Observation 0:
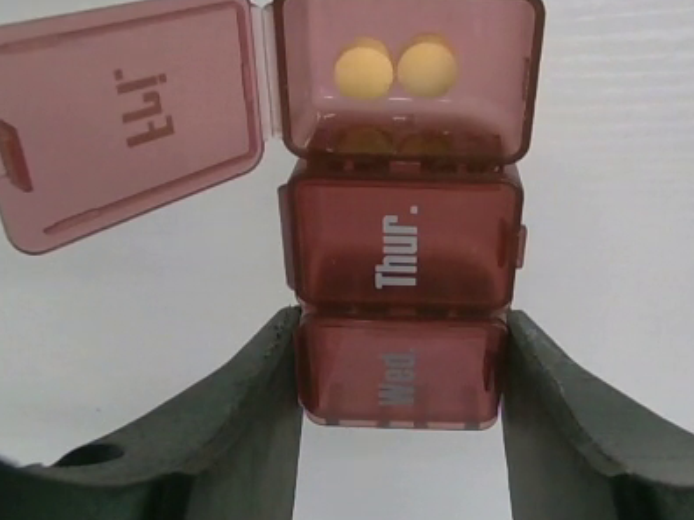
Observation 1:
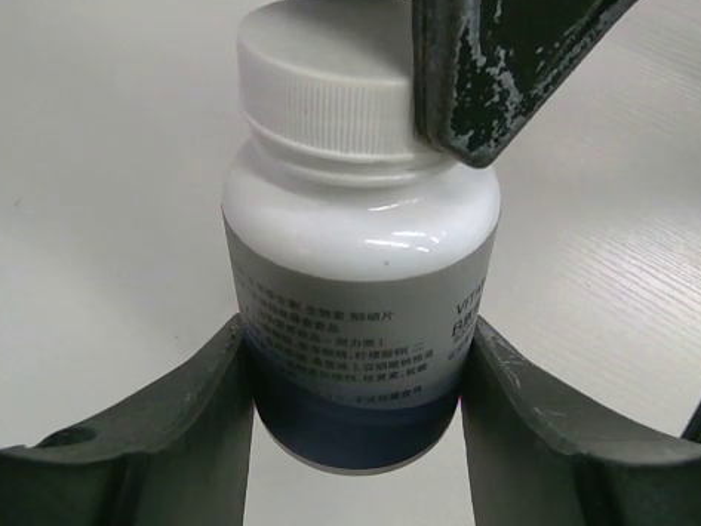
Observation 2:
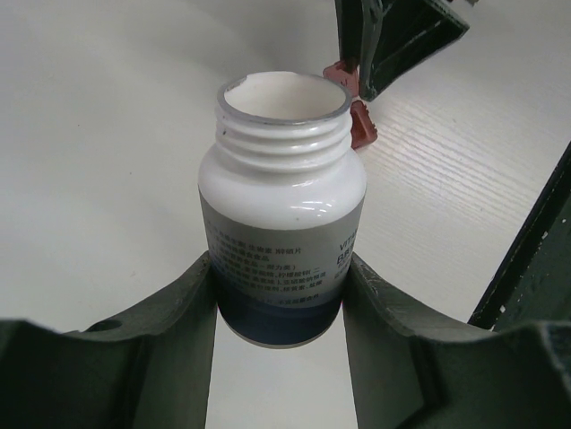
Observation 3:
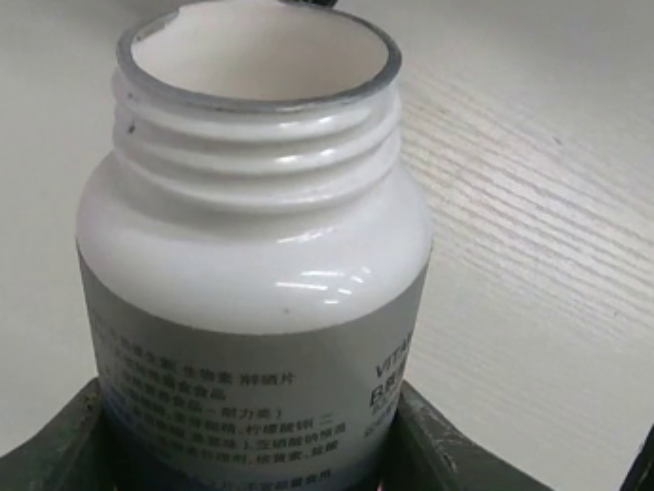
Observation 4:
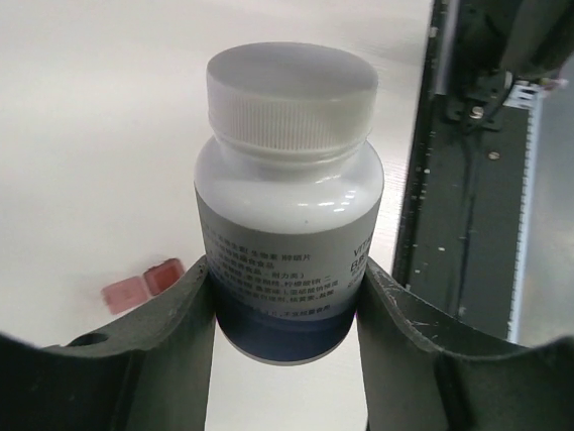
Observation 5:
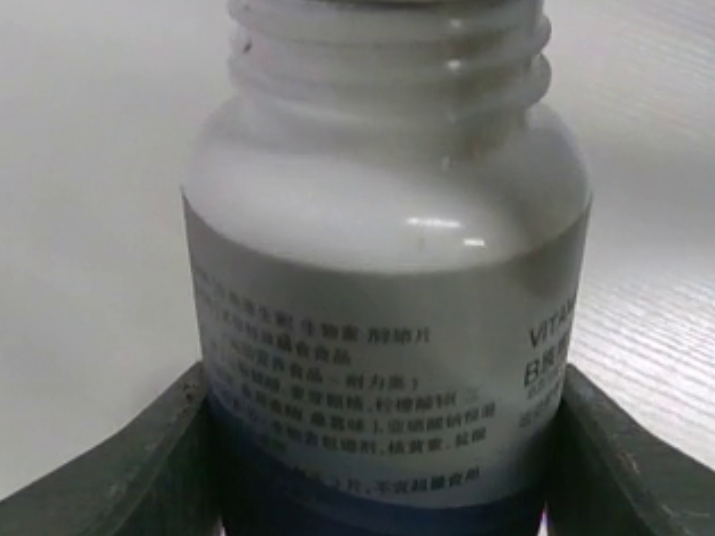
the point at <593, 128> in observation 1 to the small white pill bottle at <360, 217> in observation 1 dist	376 mm
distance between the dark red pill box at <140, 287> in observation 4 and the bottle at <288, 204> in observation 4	344 mm
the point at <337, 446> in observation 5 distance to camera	109 mm
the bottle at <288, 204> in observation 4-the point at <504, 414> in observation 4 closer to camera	the point at <504, 414> in observation 4
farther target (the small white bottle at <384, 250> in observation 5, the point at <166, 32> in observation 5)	the point at <166, 32> in observation 5
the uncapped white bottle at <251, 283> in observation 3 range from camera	89 mm
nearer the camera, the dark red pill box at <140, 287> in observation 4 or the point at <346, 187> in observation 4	the point at <346, 187> in observation 4
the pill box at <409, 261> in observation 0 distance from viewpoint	117 mm
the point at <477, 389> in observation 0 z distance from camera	129 mm
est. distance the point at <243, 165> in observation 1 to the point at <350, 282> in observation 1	28 mm
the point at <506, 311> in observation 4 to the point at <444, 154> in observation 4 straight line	188 mm
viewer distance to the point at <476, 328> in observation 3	350 mm
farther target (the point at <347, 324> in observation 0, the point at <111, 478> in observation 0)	the point at <347, 324> in observation 0
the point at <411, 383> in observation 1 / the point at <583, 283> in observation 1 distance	324 mm
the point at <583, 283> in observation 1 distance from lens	400 mm
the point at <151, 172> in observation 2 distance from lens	332 mm
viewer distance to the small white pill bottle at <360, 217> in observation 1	91 mm
